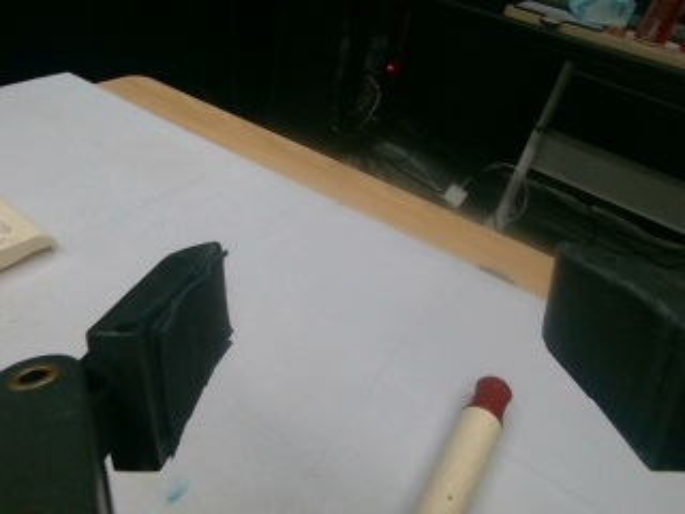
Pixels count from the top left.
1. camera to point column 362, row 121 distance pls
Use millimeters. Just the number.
1895
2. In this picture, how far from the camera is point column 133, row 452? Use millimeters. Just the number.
69
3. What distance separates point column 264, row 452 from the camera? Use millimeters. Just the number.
243
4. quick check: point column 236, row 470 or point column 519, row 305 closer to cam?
point column 236, row 470
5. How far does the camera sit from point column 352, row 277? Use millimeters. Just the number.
360
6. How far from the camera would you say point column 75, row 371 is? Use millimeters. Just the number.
63
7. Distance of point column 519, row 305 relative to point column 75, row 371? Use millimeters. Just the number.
349
